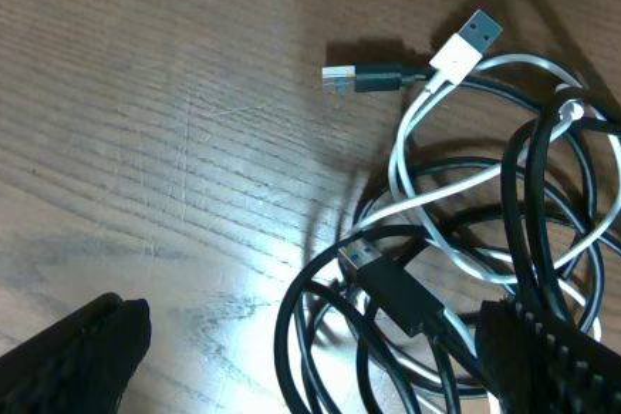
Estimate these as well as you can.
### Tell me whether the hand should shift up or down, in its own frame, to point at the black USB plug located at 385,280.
down

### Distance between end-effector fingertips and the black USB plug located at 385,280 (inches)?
2.4 inches

